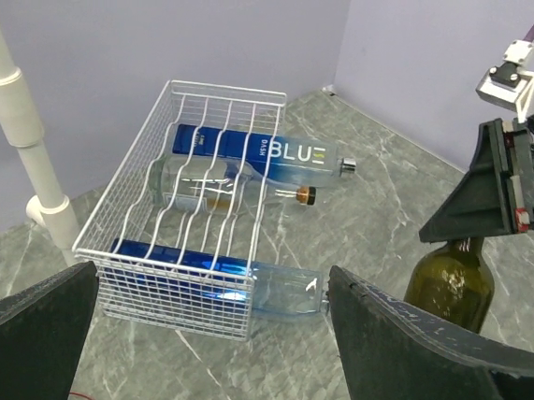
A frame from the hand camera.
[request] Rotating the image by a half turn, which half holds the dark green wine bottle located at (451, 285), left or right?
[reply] left
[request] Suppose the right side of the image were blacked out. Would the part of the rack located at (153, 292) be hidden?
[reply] no
